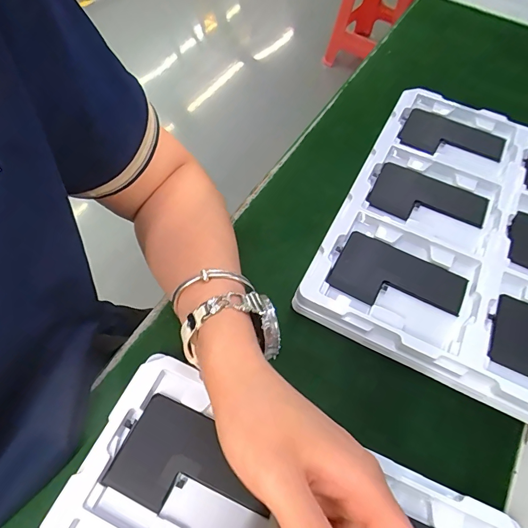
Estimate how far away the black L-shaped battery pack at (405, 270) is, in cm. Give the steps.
Edges: (337, 258), (459, 312)
Actual size ≈ 11.4 cm
Size in pixels = √((459 − 337)² + (312 − 258)²) = 133 px
Focal length ≈ 390 px
Depth = focal length × actual size / size in pixels = 390 × 11.4 / 133 = 33.4 cm
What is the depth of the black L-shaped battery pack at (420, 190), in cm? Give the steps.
Edges: (375, 182), (482, 224)
Actual size ≈ 11.2 cm
Size in pixels = √((482 − 375)² + (224 − 182)²) = 115 px
Depth = focal length × actual size / size in pixels = 390 × 11.2 / 115 = 38.0 cm
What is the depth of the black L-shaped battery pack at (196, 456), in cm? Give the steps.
Edges: (123, 440), (269, 519)
Actual size ≈ 11.1 cm
Size in pixels = √((269 − 123)² + (519 − 440)²) = 166 px
Depth = focal length × actual size / size in pixels = 390 × 11.1 / 166 = 26.1 cm
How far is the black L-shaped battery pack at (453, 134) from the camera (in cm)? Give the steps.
Edges: (403, 124), (501, 157)
Actual size ≈ 11.0 cm
Size in pixels = √((501 − 403)² + (157 − 124)²) = 103 px
Depth = focal length × actual size / size in pixels = 390 × 11.0 / 103 = 41.7 cm
